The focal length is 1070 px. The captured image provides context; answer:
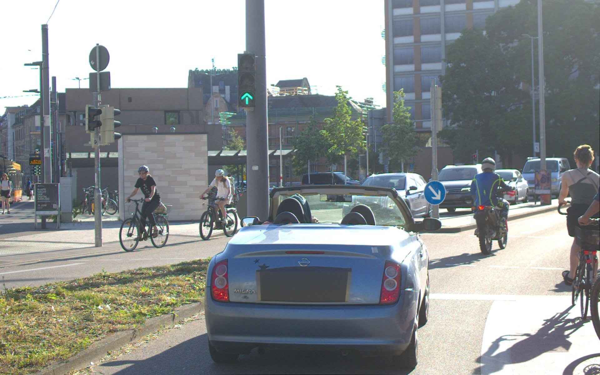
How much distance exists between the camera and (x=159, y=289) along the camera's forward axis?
1258cm

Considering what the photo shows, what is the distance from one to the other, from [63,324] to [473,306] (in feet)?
15.8

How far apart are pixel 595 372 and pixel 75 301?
557 cm

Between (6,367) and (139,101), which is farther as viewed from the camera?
(139,101)

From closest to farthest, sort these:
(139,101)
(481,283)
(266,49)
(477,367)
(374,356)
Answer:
(374,356) → (477,367) → (481,283) → (266,49) → (139,101)

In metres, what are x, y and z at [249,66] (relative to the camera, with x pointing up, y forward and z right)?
(1.73, 15.97, -0.72)

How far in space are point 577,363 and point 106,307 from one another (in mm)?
4703

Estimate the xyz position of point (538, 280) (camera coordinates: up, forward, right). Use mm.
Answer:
(-1356, 15083, 3392)

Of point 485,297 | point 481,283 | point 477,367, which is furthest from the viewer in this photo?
point 481,283

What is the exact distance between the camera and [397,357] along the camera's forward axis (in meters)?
7.67

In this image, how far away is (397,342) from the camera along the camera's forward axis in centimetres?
765

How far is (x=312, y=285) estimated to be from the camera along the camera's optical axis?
25.5 feet

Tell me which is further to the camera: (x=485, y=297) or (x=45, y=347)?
(x=485, y=297)

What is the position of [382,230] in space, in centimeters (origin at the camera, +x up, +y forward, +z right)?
(-39, 904, 72)

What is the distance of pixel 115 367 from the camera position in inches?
331

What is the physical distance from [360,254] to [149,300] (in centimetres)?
448

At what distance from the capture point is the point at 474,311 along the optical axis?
11.8 metres

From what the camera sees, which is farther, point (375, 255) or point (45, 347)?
point (45, 347)

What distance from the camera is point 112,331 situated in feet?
31.1

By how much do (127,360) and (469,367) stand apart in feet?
8.99

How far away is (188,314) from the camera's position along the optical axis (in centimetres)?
1085

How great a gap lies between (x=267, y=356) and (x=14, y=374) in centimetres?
178

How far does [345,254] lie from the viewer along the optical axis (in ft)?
25.5
